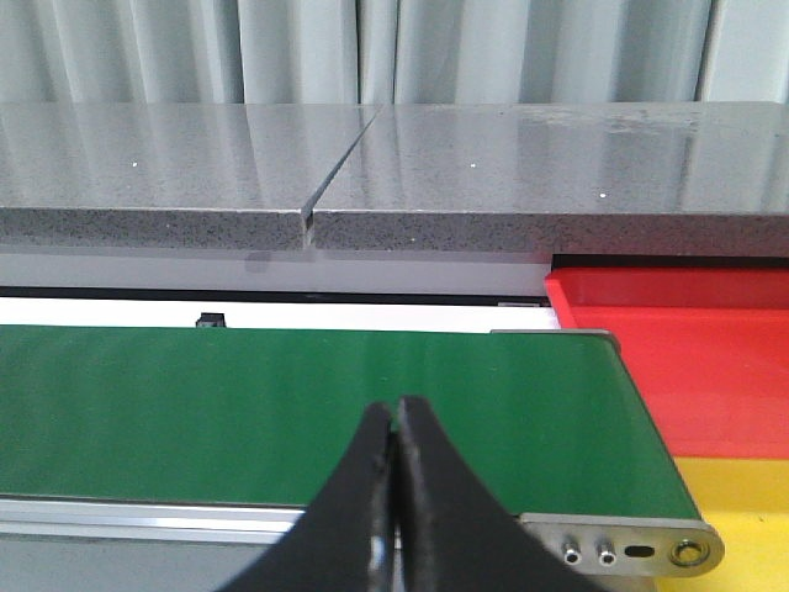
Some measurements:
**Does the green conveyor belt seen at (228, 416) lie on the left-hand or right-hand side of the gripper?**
Left.

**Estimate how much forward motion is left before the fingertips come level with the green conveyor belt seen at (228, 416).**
174 millimeters.

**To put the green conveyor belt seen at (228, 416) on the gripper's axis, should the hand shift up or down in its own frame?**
Down.

